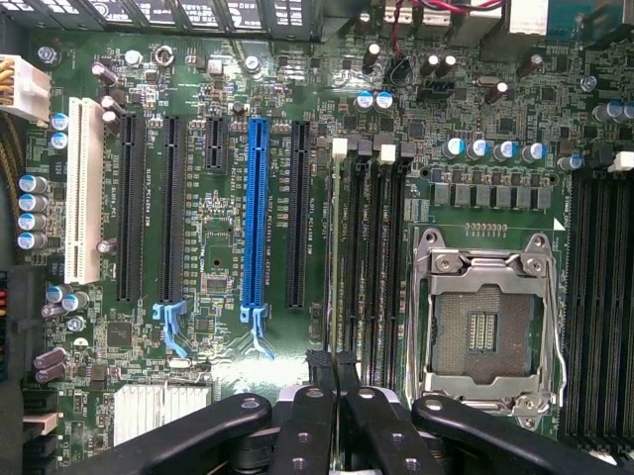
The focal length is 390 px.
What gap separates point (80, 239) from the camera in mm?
180

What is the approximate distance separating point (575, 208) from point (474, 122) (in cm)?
6.9

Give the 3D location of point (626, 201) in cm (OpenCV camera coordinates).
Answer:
(15.9, -2.1, 19.7)

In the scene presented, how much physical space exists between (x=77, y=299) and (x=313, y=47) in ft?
0.557

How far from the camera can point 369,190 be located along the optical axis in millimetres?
194

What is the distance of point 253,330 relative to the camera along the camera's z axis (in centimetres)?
18.5

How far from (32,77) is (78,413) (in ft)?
0.533

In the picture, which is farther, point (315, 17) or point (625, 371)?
point (625, 371)

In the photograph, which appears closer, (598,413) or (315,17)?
(315,17)

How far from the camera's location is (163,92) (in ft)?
0.630

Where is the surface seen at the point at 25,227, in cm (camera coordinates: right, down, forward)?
(-13.8, -0.7, 18.3)

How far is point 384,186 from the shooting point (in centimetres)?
19.4

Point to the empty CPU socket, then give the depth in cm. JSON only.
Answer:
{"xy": [484, 316], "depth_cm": 19.6}

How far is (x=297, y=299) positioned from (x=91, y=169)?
0.116 m

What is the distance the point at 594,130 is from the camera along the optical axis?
0.199m

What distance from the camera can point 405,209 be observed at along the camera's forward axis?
0.197m

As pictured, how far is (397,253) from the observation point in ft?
0.640

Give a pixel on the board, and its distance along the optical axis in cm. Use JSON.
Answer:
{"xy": [222, 267], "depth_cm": 19.5}
